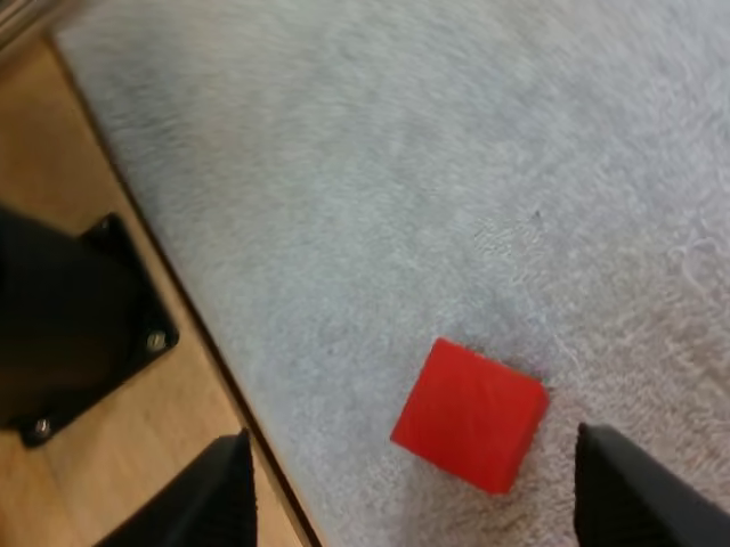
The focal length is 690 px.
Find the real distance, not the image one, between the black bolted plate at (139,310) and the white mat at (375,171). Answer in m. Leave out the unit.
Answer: 0.124
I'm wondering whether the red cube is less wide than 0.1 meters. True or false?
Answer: true
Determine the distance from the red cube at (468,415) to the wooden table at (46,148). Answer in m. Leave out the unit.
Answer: 0.267
